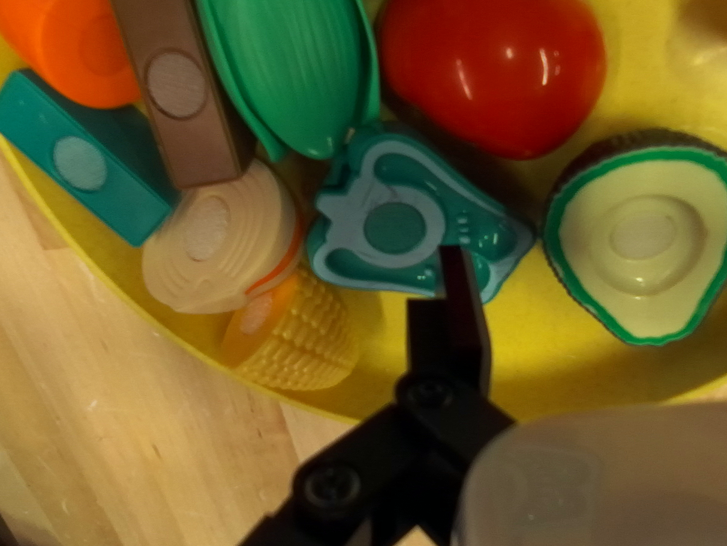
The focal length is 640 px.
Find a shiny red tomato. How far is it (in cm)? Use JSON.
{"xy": [490, 50], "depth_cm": 14.3}
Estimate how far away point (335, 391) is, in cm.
21.1
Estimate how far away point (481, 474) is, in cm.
7.5
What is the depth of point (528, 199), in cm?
18.4
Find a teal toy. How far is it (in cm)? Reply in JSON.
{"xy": [394, 228], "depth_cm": 17.0}
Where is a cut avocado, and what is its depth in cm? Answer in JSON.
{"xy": [644, 236], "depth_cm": 16.1}
